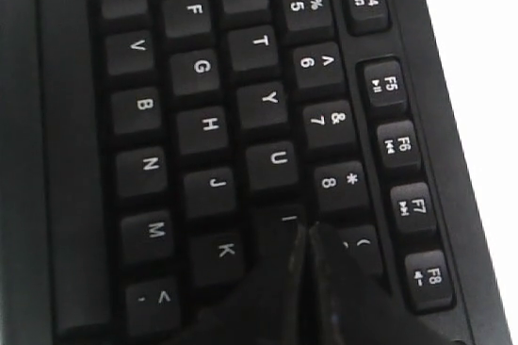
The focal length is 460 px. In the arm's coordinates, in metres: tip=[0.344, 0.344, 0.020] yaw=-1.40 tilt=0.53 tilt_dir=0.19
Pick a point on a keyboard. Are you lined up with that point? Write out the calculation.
Keyboard: at (208, 68)
Where the gripper would land: (305, 278)
Gap right in the image ~ -0.031 m
Gap up in the image ~ 0.063 m
Image right, in the arm's axes = (cos(yaw), sin(yaw)) = (cos(-1.40), sin(-1.40)) = (0.170, -0.985)
Image up, in the arm's axes = (-sin(yaw), cos(yaw)) = (0.985, 0.170)
Move = gap right * image right + gap up * image up = -0.031 * (0.170, -0.985) + 0.063 * (0.985, 0.170) = (0.057, 0.041) m
Target = tip + move = (0.344, 0.344) + (0.057, 0.041) = (0.401, 0.385) m
Distance to move = sqrt(0.057**2 + 0.041**2) = 0.070 m
Lined up (within 0.02 m)? 0.070 >= 0.02, so no
